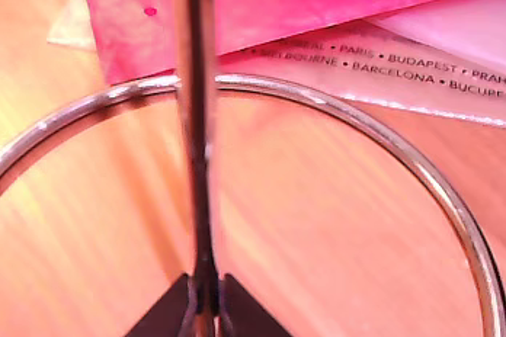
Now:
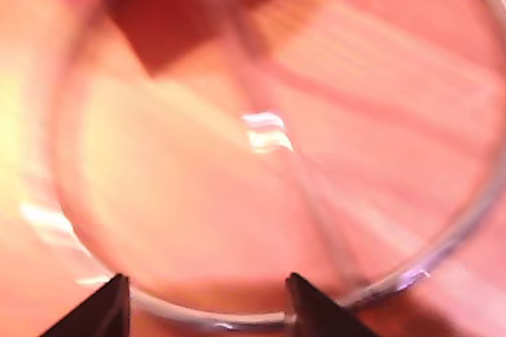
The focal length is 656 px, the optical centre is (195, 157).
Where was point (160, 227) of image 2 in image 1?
[111, 283]
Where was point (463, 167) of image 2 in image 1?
[449, 326]
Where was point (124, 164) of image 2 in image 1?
[93, 205]
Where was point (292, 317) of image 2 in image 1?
on the gripper
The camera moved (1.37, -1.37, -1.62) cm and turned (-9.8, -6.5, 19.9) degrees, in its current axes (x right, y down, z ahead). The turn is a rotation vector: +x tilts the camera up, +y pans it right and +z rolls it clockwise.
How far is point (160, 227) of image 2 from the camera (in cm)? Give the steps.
Same point in image 1: (111, 283)
Lens distortion: small
With the camera's turn undone = (111, 283) rotated by (9.8, 6.5, -19.9) degrees = (213, 179)
Shift in x = 213 - 160 = 53 px
Pixels from centre = 213 - 195 = 18 px
Depth = (focal length × move right - pixels from centre × move ahead) / shift = (656 × 1.37 - 18 × (-1.62)) / 53 = (898.72 - (-29.16)) / 53 = 927.88 / 53 = 17.5 cm
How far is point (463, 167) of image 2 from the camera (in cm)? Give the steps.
Same point in image 1: (449, 326)
Lens distortion: small
With the camera's turn undone = (449, 326) rotated by (9.8, 6.5, -19.9) degrees = (558, 106)
Shift in x = 558 - 463 = 95 px
Pixels from centre = 558 - 195 = 363 px
Depth = (focal length × move right - pixels from centre × move ahead) / shift = (656 × 1.37 - 363 × (-1.62)) / 95 = (898.72 - (-588.06)) / 95 = 1486.78 / 95 = 15.7 cm
